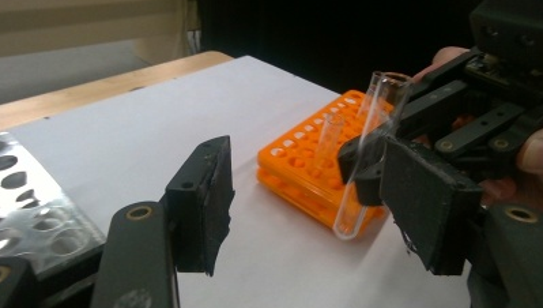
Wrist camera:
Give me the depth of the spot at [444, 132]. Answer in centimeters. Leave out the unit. 18.6
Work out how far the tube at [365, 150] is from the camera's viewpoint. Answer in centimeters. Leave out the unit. 14.8
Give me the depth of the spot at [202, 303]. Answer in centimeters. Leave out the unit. 22.5
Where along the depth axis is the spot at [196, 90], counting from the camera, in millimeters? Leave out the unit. 492
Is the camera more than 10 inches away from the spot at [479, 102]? No.
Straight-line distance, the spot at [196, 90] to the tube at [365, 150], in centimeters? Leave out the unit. 39.8
